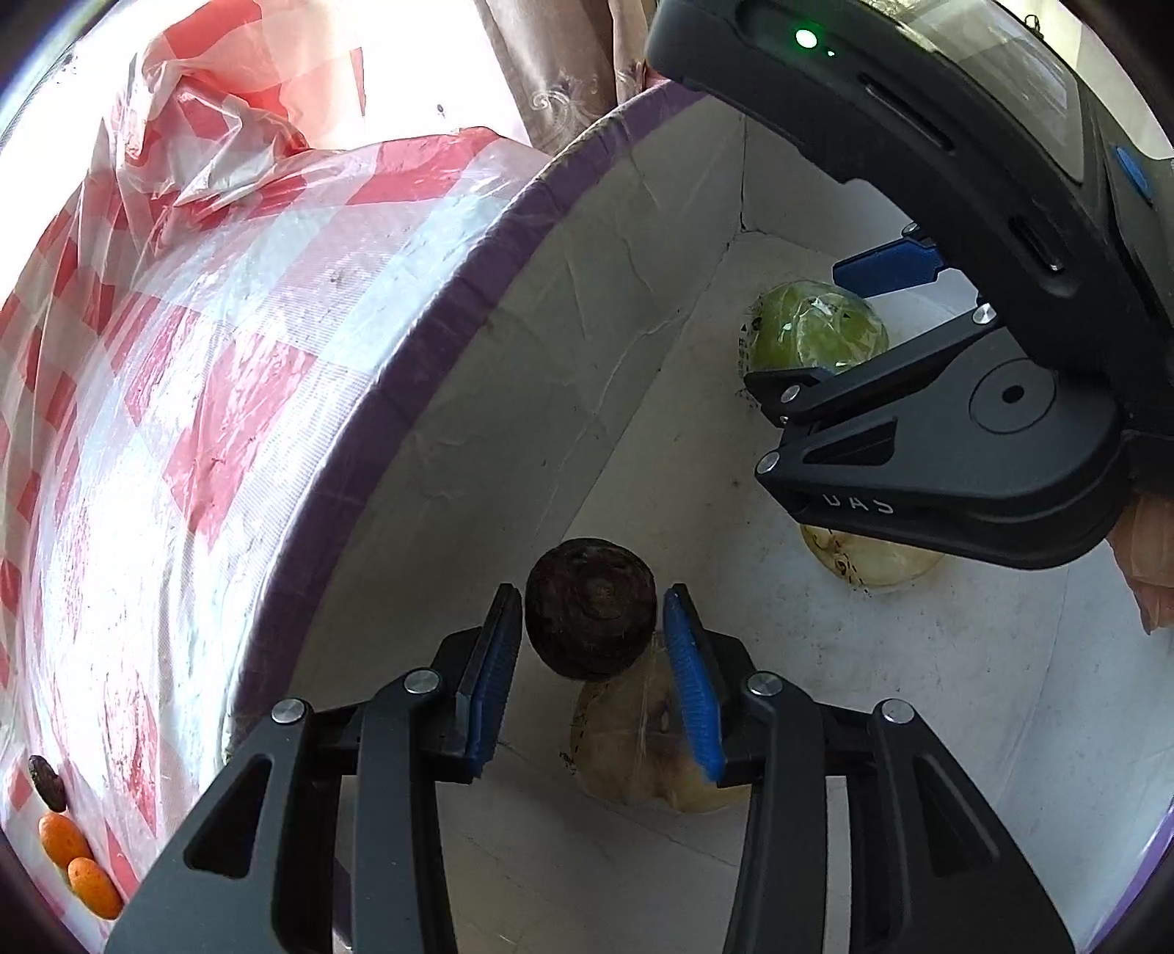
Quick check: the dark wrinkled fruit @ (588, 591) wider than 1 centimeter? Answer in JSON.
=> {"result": true}
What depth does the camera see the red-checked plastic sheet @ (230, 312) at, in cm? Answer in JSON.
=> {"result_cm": 11.6}
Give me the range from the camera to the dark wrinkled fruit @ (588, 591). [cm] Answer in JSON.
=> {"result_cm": 10.8}
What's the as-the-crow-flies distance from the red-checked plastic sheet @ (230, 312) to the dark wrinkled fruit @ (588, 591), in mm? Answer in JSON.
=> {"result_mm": 157}
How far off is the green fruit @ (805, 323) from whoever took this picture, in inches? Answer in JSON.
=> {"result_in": 5.6}
